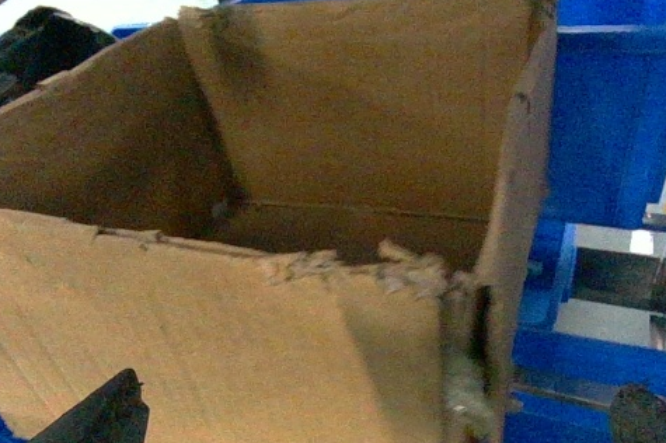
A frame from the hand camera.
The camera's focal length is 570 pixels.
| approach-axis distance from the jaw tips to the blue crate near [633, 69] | 35.8 centimeters |
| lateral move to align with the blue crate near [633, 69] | 21.7 centimeters to the right |
